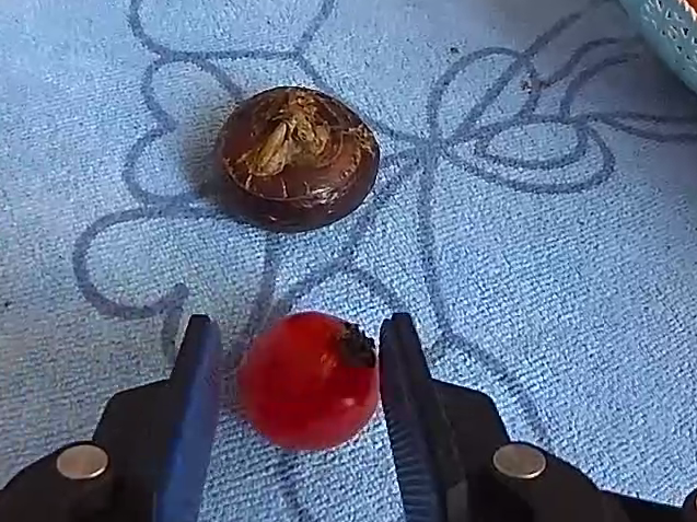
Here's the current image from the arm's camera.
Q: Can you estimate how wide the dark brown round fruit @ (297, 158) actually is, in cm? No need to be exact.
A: 4
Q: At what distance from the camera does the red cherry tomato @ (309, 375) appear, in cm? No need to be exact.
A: 12
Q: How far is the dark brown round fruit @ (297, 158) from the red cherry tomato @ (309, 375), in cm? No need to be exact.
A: 6
